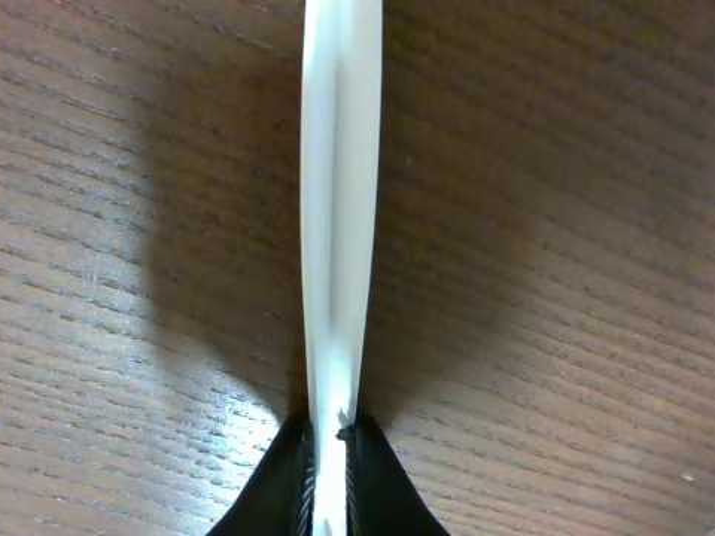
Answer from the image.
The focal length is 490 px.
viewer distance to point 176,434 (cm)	9
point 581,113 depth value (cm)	7
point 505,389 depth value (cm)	9
